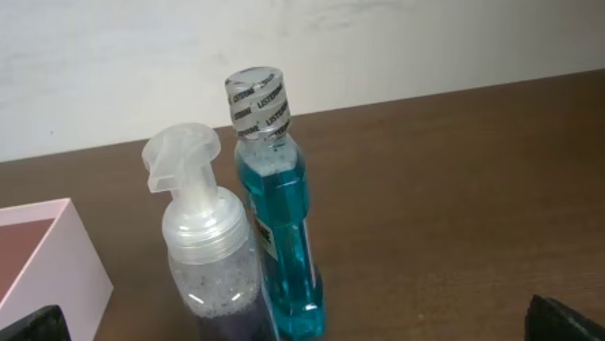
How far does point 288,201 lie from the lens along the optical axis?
23.5 centimetres

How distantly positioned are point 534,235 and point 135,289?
1.066 ft

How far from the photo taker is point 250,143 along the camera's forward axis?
23.9cm

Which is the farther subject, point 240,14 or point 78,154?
point 78,154

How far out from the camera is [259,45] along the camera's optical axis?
57.8 cm

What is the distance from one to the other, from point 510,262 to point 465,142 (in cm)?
19.5

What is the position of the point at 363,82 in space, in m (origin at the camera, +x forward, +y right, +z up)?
(0.613, 0.083, 0.121)

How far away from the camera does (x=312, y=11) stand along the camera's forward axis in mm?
563

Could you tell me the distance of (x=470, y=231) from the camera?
0.370 meters

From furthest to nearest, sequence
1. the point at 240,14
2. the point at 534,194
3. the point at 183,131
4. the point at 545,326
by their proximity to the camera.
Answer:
the point at 240,14, the point at 534,194, the point at 183,131, the point at 545,326

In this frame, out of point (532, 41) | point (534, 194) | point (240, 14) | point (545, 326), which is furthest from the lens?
point (532, 41)

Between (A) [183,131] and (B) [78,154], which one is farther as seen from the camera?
(B) [78,154]

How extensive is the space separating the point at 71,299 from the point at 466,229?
308 millimetres

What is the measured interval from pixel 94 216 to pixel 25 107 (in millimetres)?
251

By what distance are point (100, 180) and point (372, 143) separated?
1.105 ft

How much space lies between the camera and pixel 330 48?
587mm

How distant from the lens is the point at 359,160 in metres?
0.495

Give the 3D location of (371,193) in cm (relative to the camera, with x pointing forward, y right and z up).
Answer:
(43.8, 6.7, -2.2)

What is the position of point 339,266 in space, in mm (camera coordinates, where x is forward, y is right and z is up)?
(354, 29, -76)

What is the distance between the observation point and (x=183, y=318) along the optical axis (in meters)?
0.326

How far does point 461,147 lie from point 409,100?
152 mm

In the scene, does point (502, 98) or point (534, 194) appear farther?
point (502, 98)

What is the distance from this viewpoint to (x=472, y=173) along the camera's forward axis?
1.455ft
